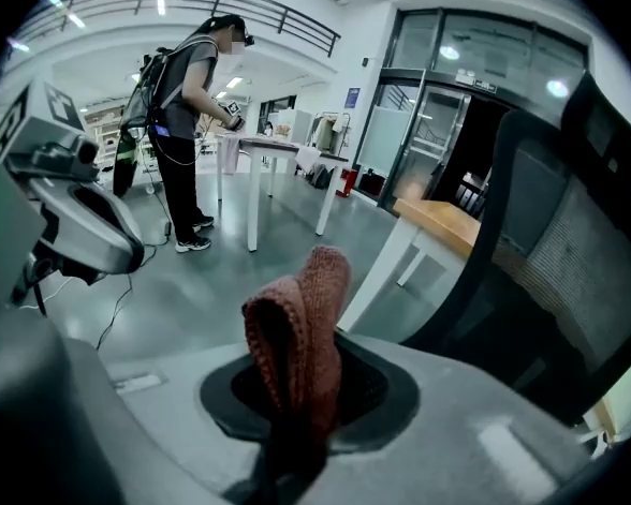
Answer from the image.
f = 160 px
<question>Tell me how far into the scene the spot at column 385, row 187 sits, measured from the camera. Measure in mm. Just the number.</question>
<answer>2744</answer>
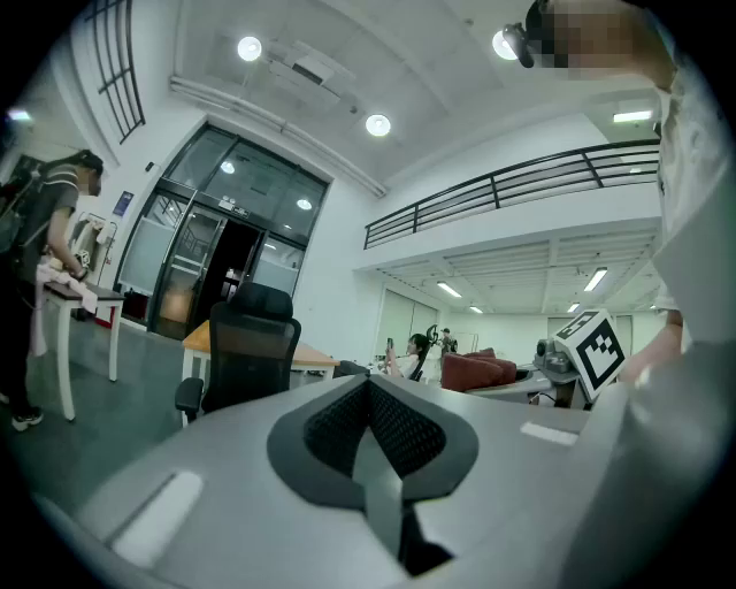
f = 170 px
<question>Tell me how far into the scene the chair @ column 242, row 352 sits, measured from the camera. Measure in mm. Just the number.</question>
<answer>743</answer>
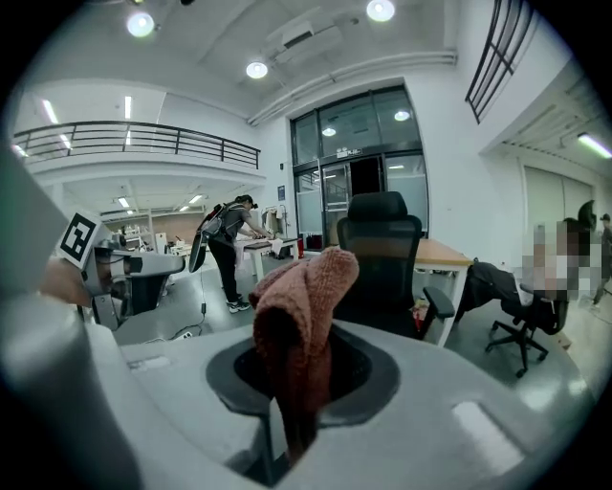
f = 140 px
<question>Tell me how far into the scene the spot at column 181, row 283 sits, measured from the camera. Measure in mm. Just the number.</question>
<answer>2316</answer>
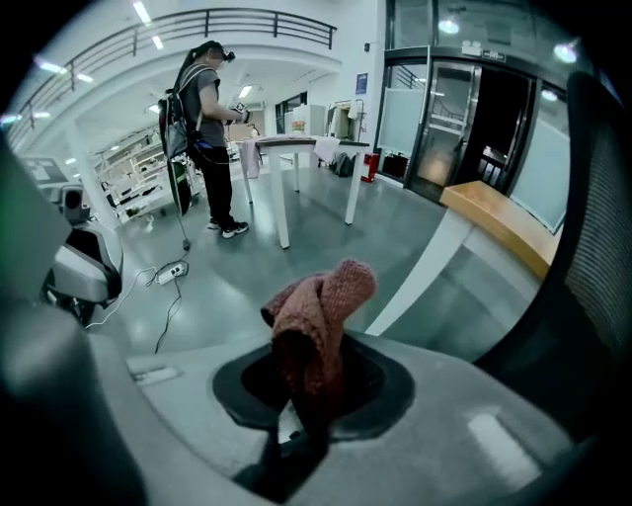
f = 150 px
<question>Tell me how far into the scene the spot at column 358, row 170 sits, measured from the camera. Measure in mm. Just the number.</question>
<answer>1072</answer>
